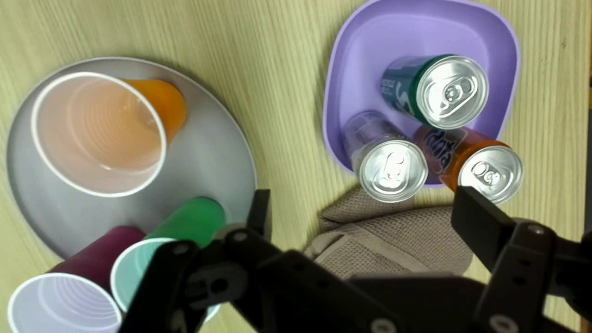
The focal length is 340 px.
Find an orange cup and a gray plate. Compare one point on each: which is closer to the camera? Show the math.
Orange cup: pixel (107, 119), depth ≈ 30.9 cm
Gray plate: pixel (208, 169), depth ≈ 37.8 cm
Comparison: 30.9 < 37.8
Answer: orange cup
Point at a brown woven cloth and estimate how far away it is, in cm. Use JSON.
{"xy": [381, 237], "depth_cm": 38.4}
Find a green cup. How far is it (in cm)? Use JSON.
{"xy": [194, 223], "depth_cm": 32.1}
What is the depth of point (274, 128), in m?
0.369
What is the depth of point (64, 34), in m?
0.335
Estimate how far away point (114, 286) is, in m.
0.277
